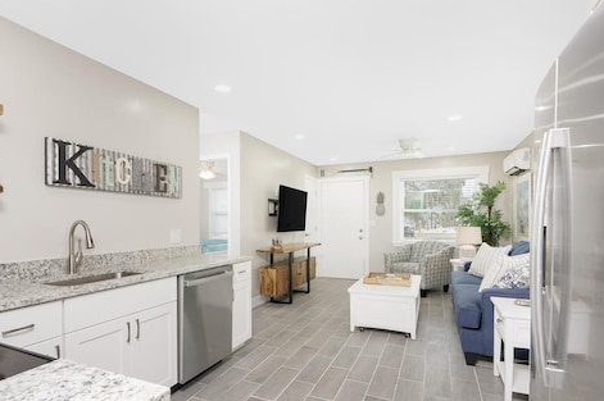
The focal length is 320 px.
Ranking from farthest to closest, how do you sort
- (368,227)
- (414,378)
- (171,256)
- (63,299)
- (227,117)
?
(368,227)
(227,117)
(171,256)
(414,378)
(63,299)

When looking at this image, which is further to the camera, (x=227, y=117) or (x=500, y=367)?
(x=227, y=117)

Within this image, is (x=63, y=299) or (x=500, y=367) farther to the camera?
(x=500, y=367)

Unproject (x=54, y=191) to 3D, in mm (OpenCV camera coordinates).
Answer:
(-1667, -55, 2115)

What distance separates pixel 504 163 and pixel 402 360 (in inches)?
160

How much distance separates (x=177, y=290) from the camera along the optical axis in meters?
2.30

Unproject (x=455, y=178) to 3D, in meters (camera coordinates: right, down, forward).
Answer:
(2.91, -0.39, 6.36)

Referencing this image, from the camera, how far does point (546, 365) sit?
103cm

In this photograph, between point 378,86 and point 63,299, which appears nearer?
point 63,299

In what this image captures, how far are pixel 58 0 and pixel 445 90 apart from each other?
3.00 metres

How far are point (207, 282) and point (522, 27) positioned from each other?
9.15ft

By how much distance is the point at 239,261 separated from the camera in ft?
9.80

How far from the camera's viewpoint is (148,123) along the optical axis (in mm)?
2860

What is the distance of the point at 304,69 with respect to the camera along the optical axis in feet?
8.93

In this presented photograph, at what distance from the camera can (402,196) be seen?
21.8ft

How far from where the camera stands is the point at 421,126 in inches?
170

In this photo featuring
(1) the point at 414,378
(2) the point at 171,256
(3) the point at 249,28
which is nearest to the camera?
(3) the point at 249,28

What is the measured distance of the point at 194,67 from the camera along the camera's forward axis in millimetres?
2603

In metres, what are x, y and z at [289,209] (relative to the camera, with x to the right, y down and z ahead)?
(-0.23, 0.17, 5.40)

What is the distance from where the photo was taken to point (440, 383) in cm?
245

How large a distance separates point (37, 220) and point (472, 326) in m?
3.40

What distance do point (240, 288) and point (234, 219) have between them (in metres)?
1.49

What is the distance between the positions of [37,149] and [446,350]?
146 inches
